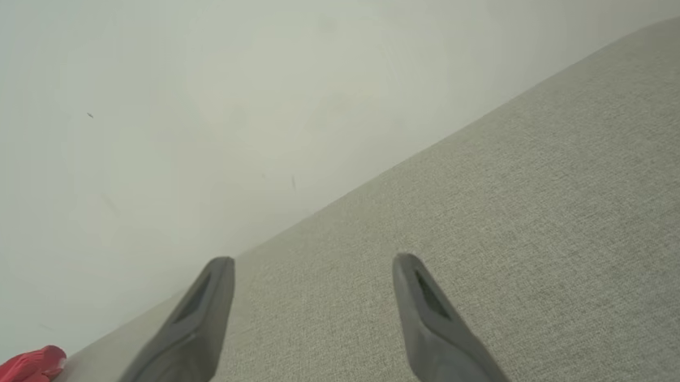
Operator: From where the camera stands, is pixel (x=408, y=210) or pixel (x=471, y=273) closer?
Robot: Pixel (x=471, y=273)
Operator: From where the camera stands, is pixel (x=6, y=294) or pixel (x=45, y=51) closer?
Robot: Pixel (x=45, y=51)
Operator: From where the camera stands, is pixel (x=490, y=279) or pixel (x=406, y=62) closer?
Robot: Pixel (x=490, y=279)
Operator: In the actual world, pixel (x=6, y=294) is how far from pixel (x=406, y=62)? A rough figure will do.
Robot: 83 cm
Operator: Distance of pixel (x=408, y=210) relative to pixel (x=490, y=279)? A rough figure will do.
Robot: 13 cm
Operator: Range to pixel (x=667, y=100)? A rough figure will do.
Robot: 29 cm
